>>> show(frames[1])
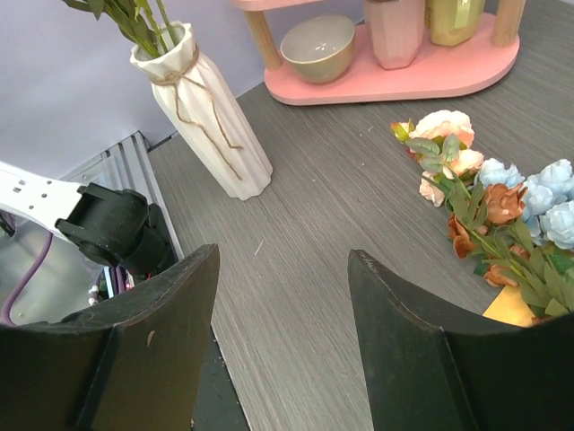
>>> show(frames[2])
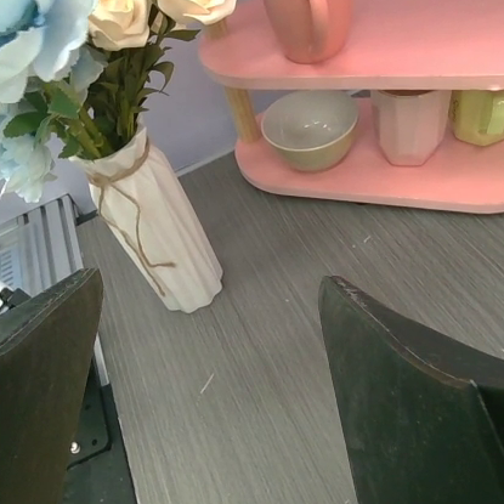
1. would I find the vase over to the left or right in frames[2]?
Left.
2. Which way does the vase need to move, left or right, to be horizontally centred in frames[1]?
Right.
